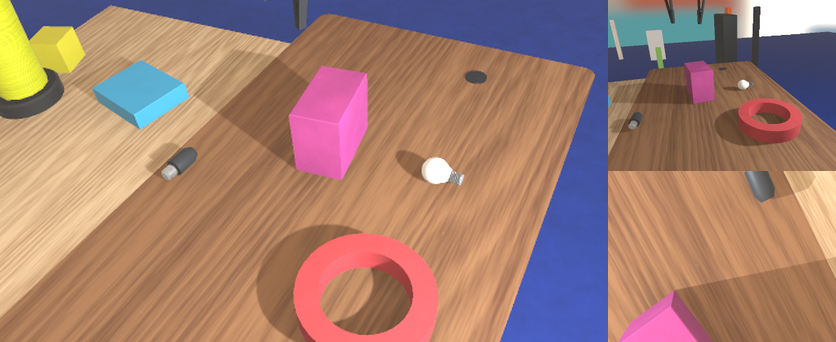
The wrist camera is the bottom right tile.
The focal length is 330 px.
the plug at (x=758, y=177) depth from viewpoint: 29.1 cm
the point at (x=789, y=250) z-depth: 31.7 cm
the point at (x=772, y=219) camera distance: 31.4 cm
